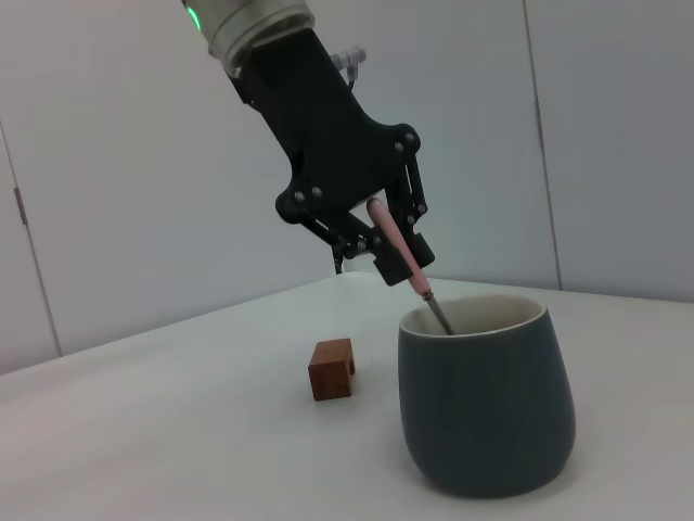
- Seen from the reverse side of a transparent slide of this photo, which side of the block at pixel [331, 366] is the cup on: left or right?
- Left.
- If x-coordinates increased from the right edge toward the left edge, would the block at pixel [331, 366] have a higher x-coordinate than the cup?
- Yes.
